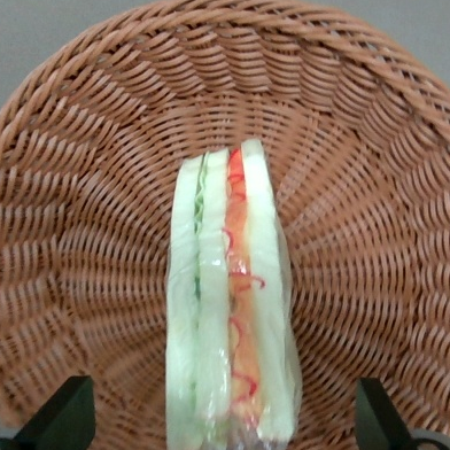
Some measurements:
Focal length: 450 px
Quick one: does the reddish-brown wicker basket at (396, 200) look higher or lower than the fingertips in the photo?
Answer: In the photo, the reddish-brown wicker basket at (396, 200) appears higher than the fingertips.
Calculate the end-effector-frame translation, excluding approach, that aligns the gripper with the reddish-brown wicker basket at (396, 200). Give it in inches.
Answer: The move is 3.6 in to the right and 2.3 in up.
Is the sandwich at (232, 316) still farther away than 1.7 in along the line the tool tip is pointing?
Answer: No
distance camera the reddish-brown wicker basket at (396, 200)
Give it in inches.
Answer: I'd estimate 10.2 in.
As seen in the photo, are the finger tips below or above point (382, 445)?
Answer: The finger tips appear above point (382, 445) in the photo.
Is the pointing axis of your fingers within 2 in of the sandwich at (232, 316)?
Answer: Yes
